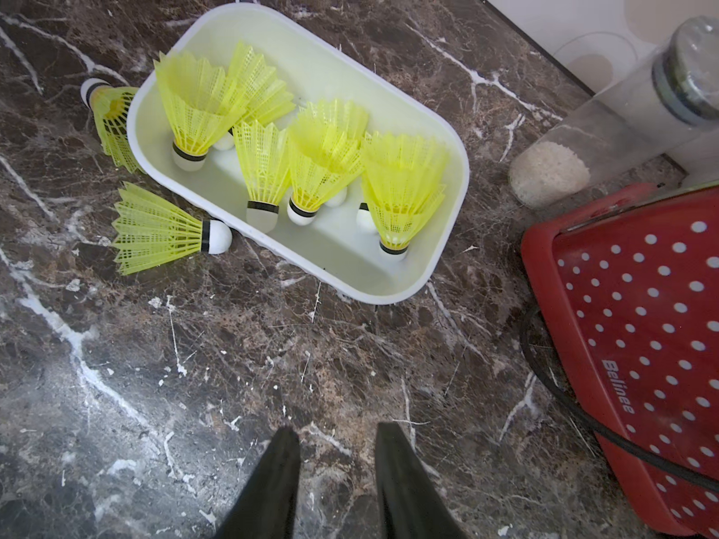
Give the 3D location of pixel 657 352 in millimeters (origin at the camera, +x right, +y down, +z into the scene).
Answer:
(214, 56, 235)

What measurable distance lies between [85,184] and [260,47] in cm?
18.7

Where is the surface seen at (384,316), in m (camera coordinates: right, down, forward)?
(0.022, 0.041, 0.285)

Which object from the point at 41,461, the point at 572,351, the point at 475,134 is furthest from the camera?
the point at 475,134

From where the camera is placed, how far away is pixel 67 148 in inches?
9.55

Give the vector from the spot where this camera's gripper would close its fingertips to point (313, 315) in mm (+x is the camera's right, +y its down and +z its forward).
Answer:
(-36, -11, 174)

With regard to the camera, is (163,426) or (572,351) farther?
(572,351)

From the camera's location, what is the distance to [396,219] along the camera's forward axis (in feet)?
0.76

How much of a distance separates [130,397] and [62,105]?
24.5 cm

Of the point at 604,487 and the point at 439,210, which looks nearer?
the point at 439,210

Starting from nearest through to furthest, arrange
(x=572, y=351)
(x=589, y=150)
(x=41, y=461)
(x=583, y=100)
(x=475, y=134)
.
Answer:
1. (x=41, y=461)
2. (x=589, y=150)
3. (x=572, y=351)
4. (x=475, y=134)
5. (x=583, y=100)

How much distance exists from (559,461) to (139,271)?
0.41 meters

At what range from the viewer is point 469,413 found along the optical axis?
0.29 meters

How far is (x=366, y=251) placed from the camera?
11.40 inches

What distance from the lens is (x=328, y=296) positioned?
0.28 meters

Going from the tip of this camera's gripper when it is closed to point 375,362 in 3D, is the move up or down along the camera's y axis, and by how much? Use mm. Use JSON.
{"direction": "down", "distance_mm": 29}

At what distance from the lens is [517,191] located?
1.110ft

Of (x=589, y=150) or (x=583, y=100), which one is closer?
(x=589, y=150)

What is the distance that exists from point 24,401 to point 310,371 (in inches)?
8.39

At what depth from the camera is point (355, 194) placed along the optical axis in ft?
0.98

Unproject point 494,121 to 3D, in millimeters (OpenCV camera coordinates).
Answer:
(153, -159, 358)

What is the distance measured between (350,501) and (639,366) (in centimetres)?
24.8

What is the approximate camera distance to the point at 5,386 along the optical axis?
20.5 centimetres

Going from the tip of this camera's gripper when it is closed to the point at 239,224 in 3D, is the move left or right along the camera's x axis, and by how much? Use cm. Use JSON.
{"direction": "left", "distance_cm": 7.7}

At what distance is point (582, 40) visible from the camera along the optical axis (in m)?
0.40

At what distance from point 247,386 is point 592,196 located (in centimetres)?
41.9

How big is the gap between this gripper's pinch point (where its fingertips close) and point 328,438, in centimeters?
18.0
